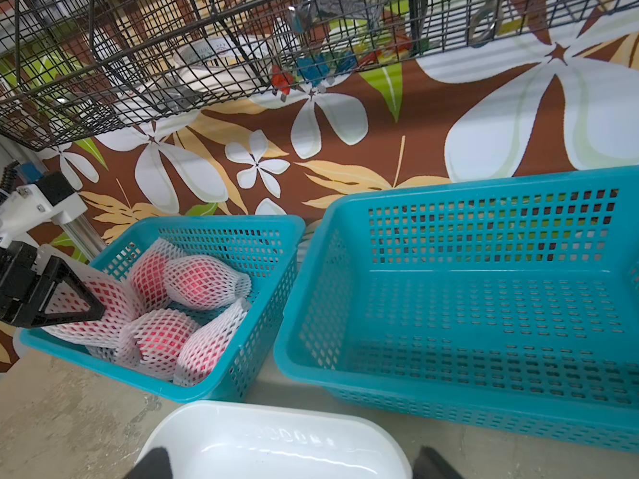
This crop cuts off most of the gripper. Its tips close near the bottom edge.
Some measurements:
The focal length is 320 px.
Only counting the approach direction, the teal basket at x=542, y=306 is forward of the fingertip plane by 9.7 inches.
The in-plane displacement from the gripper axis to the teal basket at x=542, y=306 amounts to 10.9 inches right and 3.7 inches down.
